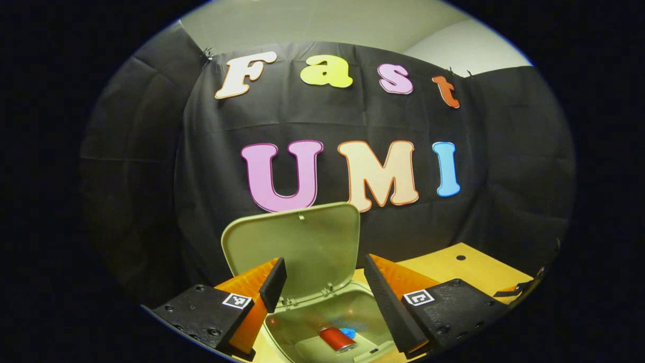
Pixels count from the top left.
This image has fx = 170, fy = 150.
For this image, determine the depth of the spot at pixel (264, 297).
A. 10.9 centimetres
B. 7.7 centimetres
B
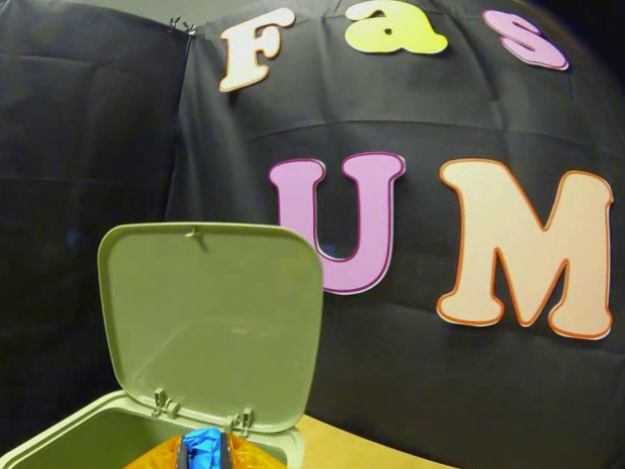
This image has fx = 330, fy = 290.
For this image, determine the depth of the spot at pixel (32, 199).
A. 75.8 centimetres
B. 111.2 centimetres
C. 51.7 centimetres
C
